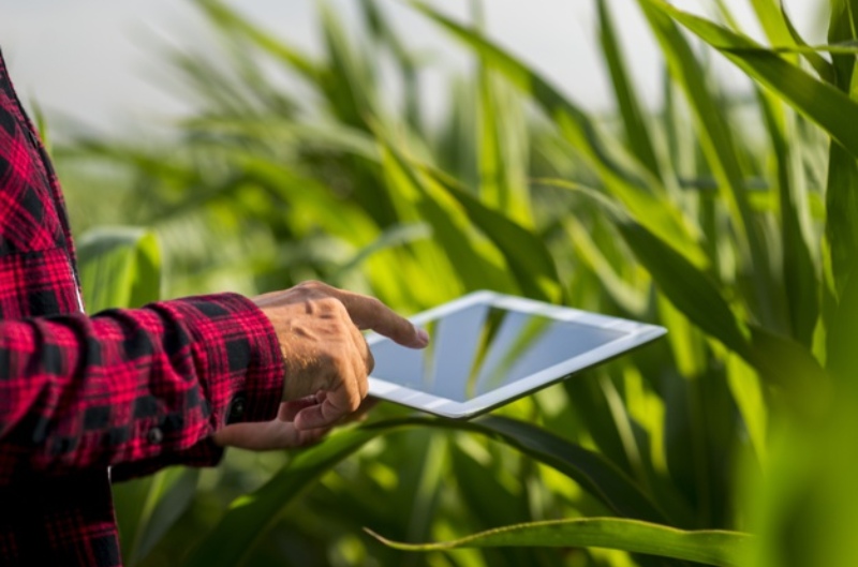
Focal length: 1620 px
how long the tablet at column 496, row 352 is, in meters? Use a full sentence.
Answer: Based on the photo, the length of the tablet at column 496, row 352 is estimated at 0.22 m.
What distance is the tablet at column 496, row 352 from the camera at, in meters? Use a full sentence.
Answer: Along the camera's viewing axis, the tablet at column 496, row 352 is 1.20 m out.
